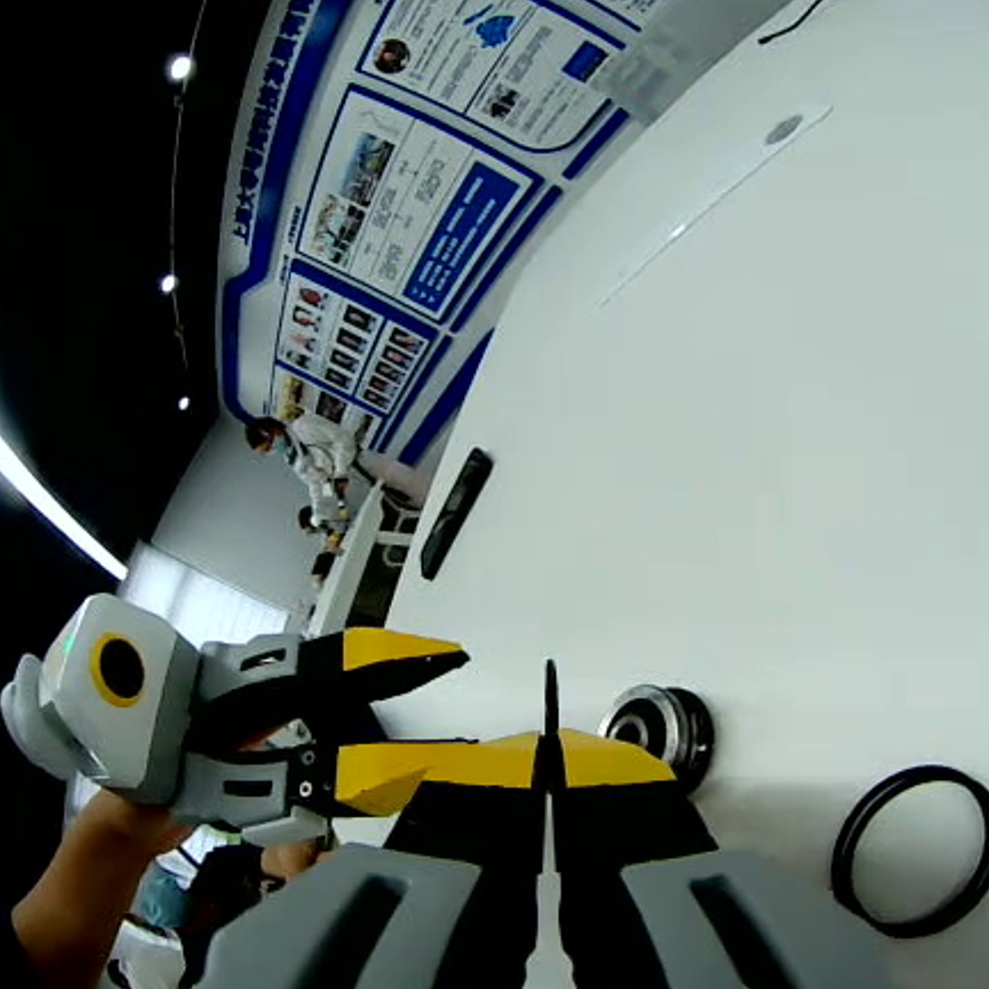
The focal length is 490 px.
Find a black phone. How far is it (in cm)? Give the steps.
Position in the image: (477, 470)
Opposite edges: (423, 576), (485, 453)
Apparent span = √((485 - 423)² + (576 - 453)²) = 138 px
Physical span ≈ 15.6 cm
Distance from the camera = focal length × physical span / apparent span = 490 × 15.6 / 138 = 55.4 cm
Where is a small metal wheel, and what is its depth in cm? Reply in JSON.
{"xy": [660, 717], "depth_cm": 14.4}
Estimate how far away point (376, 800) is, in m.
0.131
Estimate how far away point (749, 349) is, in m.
0.217
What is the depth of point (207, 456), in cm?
378.2
